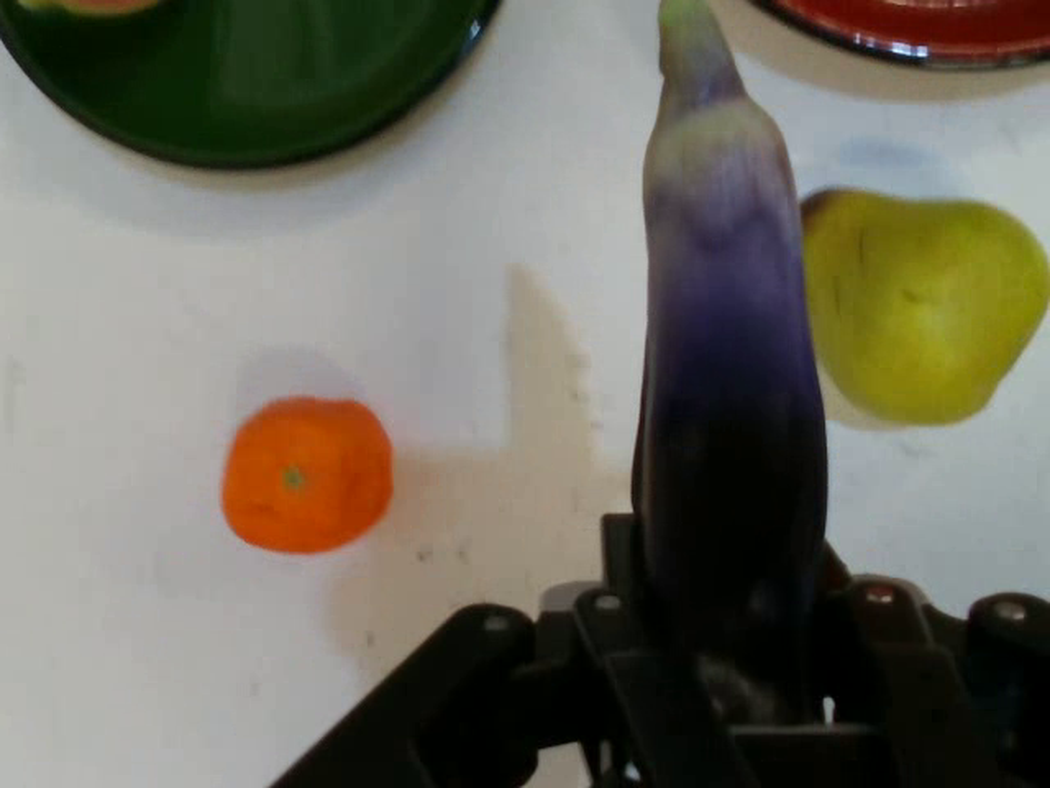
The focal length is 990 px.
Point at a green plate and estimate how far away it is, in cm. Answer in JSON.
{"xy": [202, 82], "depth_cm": 39.7}
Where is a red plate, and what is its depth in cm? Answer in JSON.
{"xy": [978, 33], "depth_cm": 34.8}
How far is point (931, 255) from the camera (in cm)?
29.3
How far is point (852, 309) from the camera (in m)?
0.305
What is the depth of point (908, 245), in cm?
29.7
